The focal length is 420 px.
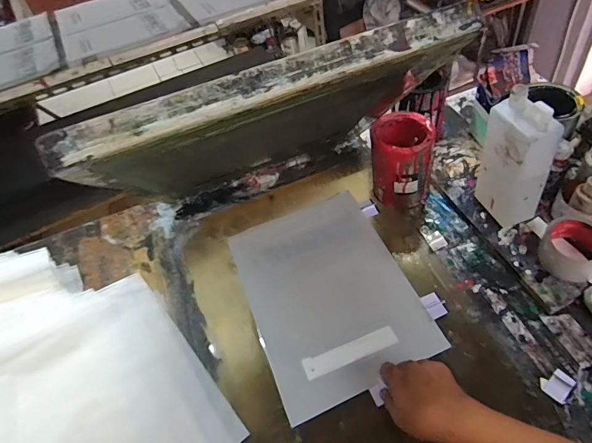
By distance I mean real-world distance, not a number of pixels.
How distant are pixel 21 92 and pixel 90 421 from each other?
3.121 feet

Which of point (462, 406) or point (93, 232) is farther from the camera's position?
point (93, 232)

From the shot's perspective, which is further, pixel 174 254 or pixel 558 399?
pixel 174 254

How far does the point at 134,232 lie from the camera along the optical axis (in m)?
0.847

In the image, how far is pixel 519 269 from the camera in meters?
0.636

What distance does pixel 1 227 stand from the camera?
1.839 metres

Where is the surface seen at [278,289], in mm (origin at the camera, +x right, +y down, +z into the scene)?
(-27, 112, 700)

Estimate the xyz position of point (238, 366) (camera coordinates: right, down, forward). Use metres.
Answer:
(-0.083, 0.215, 0.635)

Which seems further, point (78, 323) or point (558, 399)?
point (78, 323)

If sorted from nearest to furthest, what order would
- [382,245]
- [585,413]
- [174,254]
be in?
1. [585,413]
2. [382,245]
3. [174,254]

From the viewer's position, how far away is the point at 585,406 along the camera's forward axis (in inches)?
20.31

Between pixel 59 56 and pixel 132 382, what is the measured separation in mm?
1071

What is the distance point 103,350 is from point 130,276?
139mm

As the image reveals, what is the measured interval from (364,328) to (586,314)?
0.332 meters

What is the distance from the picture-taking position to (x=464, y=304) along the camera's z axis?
2.083 feet

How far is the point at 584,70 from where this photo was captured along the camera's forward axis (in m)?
1.973

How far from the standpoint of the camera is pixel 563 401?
1.727 ft

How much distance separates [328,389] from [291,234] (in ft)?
0.899

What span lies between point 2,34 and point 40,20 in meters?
0.126

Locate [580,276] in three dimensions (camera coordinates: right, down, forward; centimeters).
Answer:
(43.7, 8.5, 60.2)

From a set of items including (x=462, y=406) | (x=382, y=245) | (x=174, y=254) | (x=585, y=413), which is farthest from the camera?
(x=174, y=254)

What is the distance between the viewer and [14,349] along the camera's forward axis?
67.6cm

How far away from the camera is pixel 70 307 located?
0.725 meters
